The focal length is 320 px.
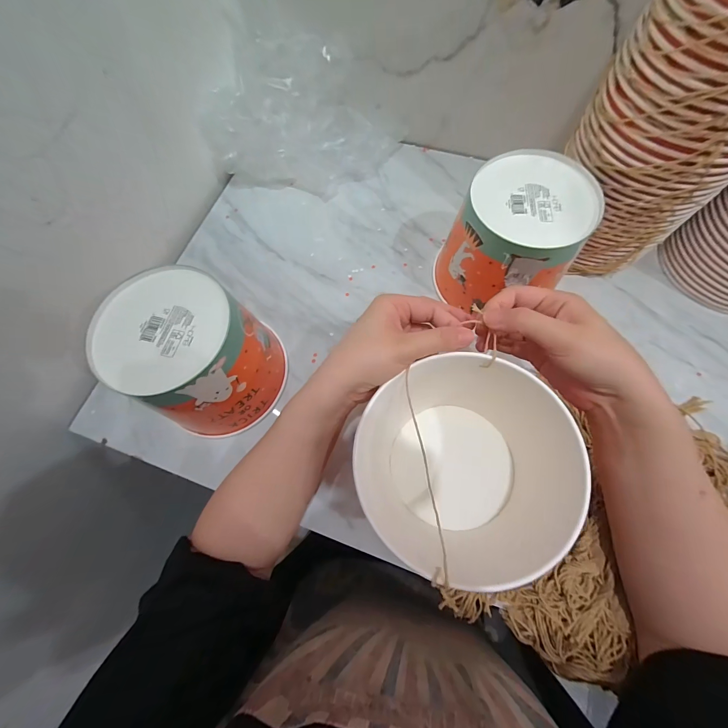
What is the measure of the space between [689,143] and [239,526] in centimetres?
52.0

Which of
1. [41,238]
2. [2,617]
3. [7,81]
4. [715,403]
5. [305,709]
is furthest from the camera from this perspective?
[2,617]

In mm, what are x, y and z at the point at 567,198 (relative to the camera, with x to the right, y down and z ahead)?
(211, -172, 333)

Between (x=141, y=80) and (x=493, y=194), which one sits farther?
(x=141, y=80)

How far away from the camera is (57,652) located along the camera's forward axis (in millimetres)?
510

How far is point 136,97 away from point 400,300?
406 mm

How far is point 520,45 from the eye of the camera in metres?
0.400

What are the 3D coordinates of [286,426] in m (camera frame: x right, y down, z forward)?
(-0.066, 0.054, 0.275)

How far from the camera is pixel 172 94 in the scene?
16.27 inches

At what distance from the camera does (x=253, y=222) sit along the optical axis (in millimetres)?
497

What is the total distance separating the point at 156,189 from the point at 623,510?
0.629m

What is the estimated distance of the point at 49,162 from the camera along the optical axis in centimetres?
31.2

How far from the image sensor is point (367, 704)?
218mm

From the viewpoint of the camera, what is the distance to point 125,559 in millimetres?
589

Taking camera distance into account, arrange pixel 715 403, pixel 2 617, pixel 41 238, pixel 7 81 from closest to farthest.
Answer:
pixel 7 81
pixel 41 238
pixel 715 403
pixel 2 617

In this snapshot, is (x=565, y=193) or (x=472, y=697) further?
(x=565, y=193)

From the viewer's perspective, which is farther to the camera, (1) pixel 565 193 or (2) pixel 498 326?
(1) pixel 565 193

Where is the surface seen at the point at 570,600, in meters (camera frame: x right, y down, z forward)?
(0.193, 0.221, 0.300)

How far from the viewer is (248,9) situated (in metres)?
0.449

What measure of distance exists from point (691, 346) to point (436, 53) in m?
0.503

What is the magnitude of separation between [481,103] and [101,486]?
0.828 meters

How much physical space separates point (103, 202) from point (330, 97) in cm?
33.2

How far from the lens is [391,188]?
0.512 meters
